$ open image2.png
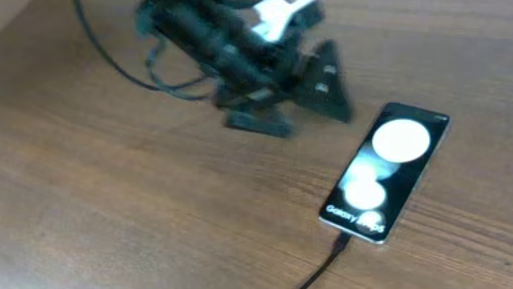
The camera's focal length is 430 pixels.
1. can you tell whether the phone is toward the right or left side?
right
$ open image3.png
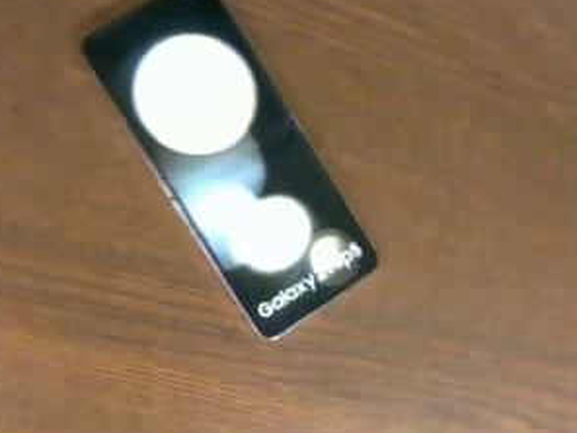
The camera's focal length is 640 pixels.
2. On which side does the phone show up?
left
